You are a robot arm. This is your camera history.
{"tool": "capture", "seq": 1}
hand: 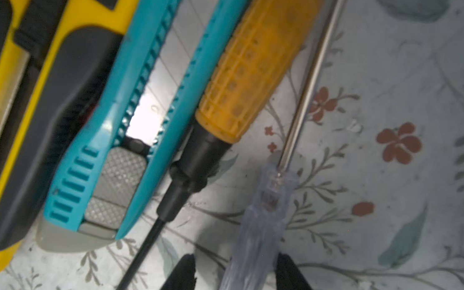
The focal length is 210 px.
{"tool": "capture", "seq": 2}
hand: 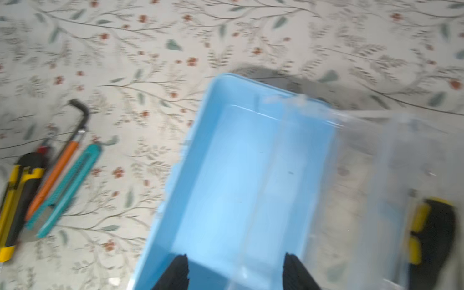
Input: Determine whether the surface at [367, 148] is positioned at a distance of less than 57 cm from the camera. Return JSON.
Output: {"result": true}
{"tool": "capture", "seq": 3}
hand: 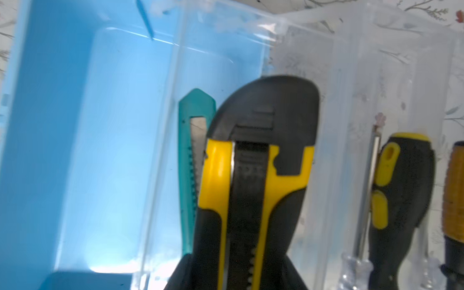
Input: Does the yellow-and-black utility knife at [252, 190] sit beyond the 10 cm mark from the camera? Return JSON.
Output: {"result": false}
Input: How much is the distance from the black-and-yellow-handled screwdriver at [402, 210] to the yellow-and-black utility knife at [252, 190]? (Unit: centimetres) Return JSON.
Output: {"result_cm": 8.7}
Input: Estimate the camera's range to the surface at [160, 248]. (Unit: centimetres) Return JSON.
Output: {"result_cm": 20.7}
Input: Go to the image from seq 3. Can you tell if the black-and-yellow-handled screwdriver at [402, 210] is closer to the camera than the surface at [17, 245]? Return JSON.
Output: {"result": true}
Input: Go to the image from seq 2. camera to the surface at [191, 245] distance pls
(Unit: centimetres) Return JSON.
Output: {"result_cm": 28.5}
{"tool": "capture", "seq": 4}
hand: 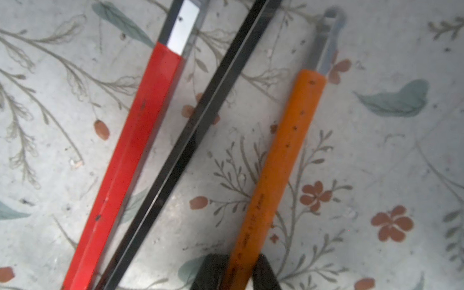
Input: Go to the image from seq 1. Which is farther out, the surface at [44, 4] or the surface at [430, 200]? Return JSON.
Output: {"result": "surface at [430, 200]"}
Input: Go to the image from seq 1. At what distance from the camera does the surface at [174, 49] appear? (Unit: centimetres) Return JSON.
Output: {"result_cm": 8.6}
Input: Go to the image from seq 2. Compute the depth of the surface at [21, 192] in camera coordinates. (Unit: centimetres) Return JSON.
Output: {"result_cm": 30.9}
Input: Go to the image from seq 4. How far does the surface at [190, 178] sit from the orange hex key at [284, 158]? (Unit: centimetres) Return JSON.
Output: {"result_cm": 4.0}
